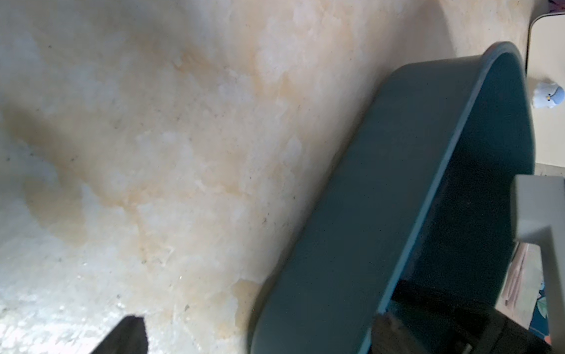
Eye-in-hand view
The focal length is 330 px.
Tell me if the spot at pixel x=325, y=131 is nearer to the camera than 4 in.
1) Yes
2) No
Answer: 2) No
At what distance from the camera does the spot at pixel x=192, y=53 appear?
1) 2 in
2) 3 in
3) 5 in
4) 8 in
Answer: 3) 5 in
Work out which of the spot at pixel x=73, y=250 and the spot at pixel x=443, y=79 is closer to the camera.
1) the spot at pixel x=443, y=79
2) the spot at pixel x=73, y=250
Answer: 2) the spot at pixel x=73, y=250
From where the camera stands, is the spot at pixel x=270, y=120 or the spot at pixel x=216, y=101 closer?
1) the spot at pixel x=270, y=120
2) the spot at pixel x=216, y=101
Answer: 2) the spot at pixel x=216, y=101
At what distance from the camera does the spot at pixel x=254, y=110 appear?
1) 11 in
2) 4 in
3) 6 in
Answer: 3) 6 in
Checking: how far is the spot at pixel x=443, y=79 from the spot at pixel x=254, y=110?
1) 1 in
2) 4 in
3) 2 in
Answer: 2) 4 in
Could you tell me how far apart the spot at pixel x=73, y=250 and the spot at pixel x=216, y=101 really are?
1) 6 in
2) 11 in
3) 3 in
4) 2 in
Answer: 3) 3 in
